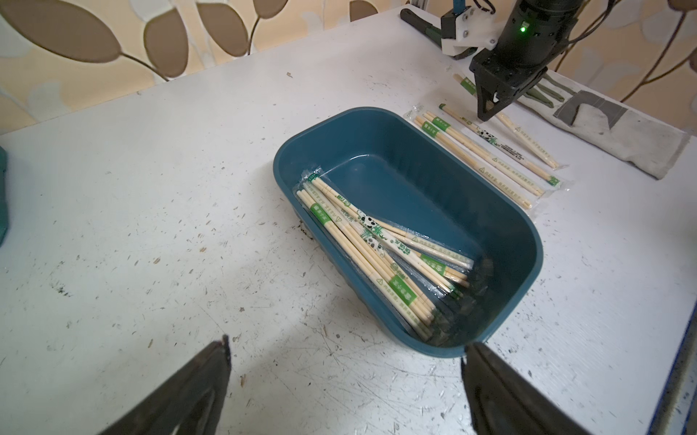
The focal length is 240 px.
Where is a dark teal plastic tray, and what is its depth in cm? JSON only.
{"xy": [374, 153], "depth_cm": 33.7}
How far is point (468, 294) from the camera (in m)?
0.236
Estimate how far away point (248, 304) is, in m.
0.233
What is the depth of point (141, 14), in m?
0.405
